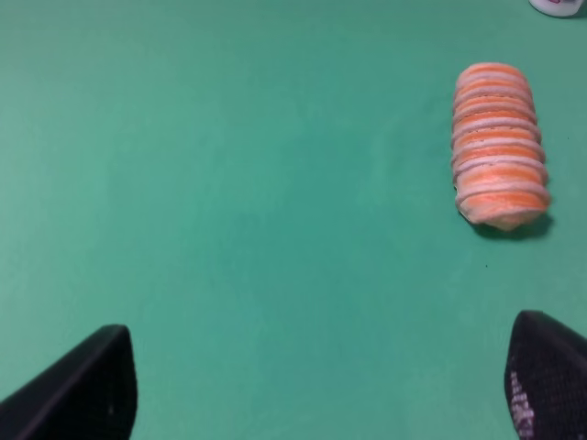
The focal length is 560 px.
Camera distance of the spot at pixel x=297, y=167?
42.6 centimeters
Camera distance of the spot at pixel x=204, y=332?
34.5 centimeters
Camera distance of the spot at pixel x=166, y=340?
34.2 centimeters
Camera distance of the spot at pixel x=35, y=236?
39.0 centimeters
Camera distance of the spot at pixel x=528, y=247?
37.9 centimeters
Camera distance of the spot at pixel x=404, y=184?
41.4 centimeters
